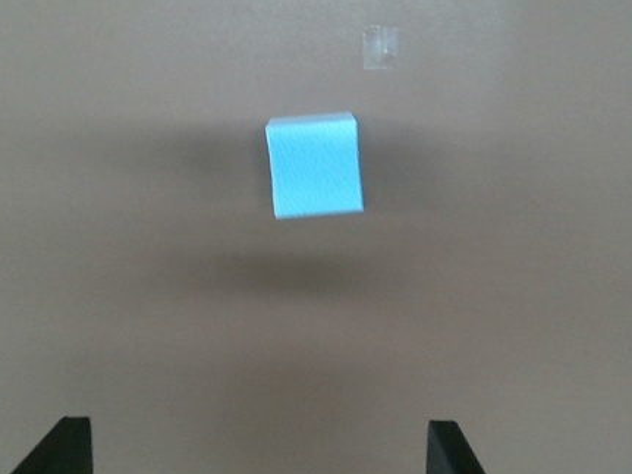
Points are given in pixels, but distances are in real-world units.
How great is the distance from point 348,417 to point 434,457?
370 mm

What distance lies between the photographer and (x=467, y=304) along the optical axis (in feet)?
1.541

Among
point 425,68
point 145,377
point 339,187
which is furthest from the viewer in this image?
point 145,377

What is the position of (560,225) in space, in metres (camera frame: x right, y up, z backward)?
(0.192, 0.010, -0.452)

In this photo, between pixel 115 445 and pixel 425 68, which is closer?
pixel 425 68

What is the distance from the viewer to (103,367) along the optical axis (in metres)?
0.481

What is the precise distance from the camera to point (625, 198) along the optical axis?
0.446 meters

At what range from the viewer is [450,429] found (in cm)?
14.9

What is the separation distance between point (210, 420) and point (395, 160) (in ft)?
0.897

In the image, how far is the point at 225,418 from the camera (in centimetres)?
49.7

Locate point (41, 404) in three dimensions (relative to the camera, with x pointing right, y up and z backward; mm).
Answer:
(-239, -145, -490)

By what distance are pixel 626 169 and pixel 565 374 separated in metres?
0.178

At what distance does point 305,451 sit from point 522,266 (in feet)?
0.805

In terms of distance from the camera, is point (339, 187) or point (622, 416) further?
point (622, 416)

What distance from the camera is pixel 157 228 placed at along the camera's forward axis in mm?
446

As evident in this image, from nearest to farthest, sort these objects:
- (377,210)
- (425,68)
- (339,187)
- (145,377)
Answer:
(339,187)
(425,68)
(377,210)
(145,377)

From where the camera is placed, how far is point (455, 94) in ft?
1.381

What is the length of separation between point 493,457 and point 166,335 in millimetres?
306

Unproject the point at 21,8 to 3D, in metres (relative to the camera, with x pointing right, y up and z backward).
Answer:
(-0.213, 0.166, -0.396)

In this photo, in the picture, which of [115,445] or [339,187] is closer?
[339,187]

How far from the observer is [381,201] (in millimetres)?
444

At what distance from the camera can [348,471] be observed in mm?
515

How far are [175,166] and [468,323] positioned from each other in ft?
0.881
